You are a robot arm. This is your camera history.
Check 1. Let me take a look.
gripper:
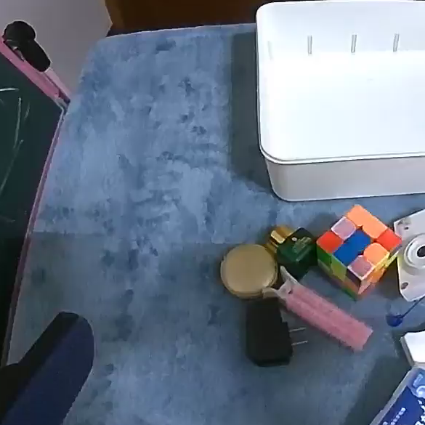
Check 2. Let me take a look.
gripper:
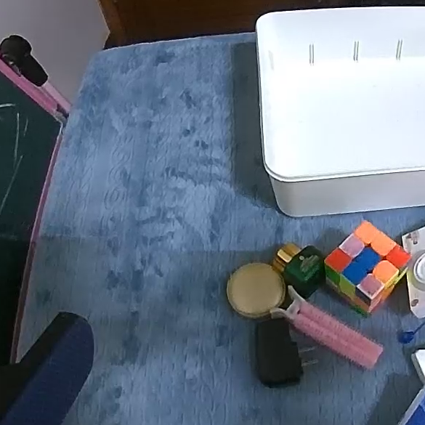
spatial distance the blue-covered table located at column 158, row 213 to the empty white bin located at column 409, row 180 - 25.8 cm.
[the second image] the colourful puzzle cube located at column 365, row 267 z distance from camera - 36.5 cm.
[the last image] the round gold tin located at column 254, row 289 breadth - 5.3 cm.
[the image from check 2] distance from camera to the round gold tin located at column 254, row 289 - 40.0 cm.
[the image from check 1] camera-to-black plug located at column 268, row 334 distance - 37.0 cm.
